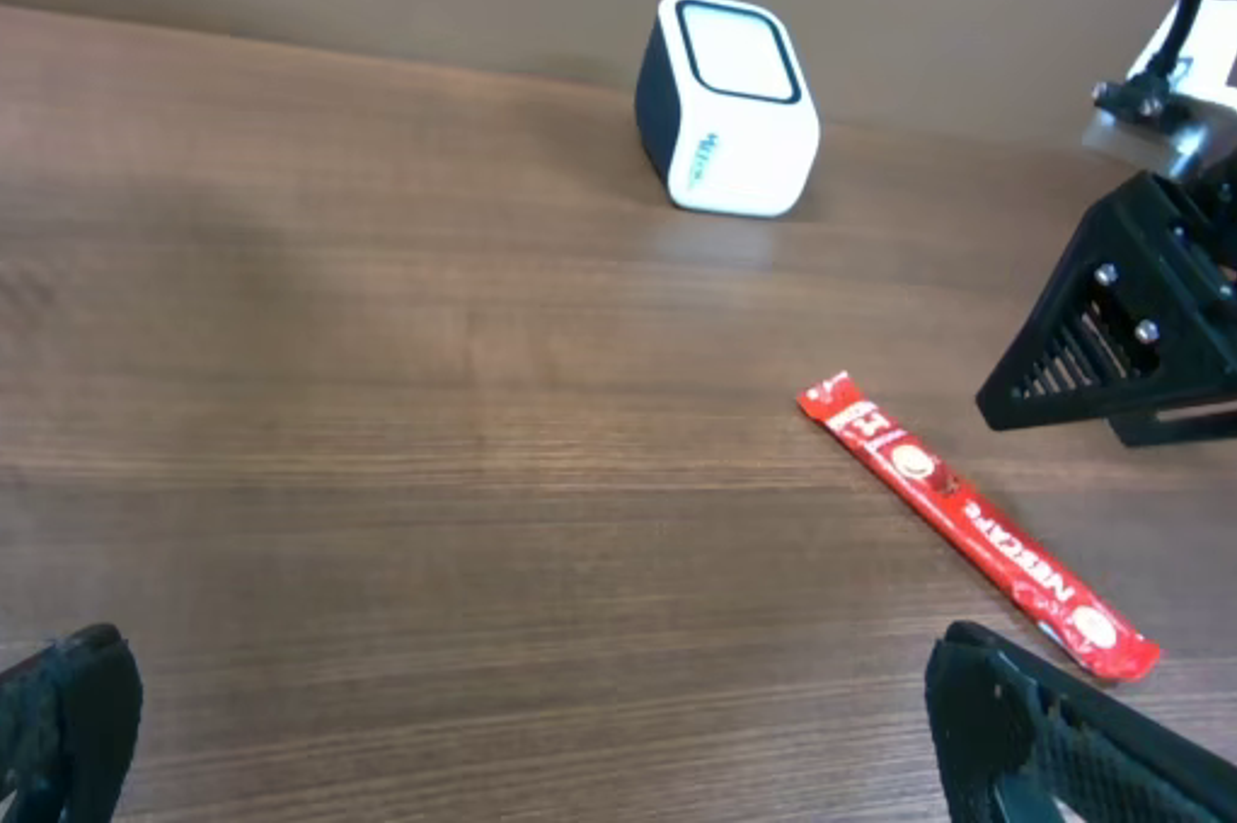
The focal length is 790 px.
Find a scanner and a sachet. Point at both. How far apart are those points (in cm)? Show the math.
Scanner: pixel (732, 136), depth: about 44.0 cm
Sachet: pixel (974, 528), depth: about 30.6 cm
Difference across the image: about 20.6 cm
Depth difference = 44.0 - 30.6 = 13.4 cm
Total distance = sqrt(difference across the image^2 + depth difference^2) = sqrt(20.6^2 + 13.4^2) = 24.6 cm
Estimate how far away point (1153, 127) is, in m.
0.27
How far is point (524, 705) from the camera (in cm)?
22.5
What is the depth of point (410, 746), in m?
0.21
